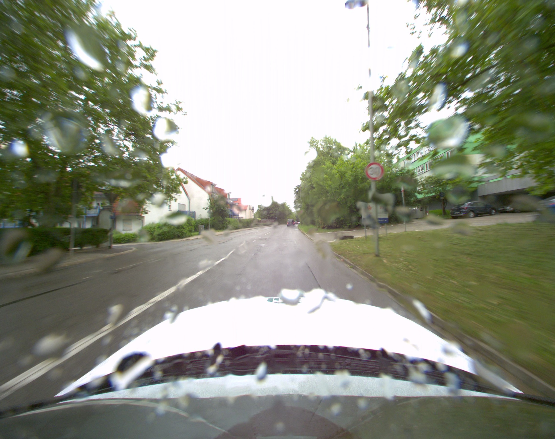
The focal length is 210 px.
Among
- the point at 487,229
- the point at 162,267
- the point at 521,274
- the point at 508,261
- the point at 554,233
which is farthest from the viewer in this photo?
the point at 487,229

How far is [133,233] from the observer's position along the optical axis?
24.0 metres

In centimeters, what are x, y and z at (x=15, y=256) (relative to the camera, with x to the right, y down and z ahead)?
(-1218, 174, 952)

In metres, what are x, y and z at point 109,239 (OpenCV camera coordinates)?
(-10.89, 1.34, 13.18)

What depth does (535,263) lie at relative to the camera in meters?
4.71

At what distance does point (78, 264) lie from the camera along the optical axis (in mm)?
8726

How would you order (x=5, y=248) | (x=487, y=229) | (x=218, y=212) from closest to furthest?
(x=5, y=248), (x=487, y=229), (x=218, y=212)

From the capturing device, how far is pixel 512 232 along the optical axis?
8.54m

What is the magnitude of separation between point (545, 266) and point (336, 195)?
18997mm

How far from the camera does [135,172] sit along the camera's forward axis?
10.1m

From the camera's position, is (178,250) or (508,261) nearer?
(508,261)

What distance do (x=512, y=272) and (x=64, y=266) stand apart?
13776 millimetres

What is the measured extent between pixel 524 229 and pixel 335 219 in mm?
13414

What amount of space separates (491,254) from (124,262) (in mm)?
12422

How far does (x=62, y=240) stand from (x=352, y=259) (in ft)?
45.1

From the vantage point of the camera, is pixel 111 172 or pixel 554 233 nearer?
pixel 554 233

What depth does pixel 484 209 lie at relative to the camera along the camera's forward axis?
20.8 metres

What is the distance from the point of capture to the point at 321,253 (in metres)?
9.44

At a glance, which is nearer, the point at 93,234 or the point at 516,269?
the point at 516,269

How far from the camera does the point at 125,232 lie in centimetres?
2629

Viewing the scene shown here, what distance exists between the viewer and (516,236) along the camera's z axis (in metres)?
7.75

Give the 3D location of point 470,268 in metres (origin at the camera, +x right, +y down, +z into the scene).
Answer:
(4.41, 1.16, 4.85)

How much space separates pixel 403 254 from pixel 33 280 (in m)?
11.0
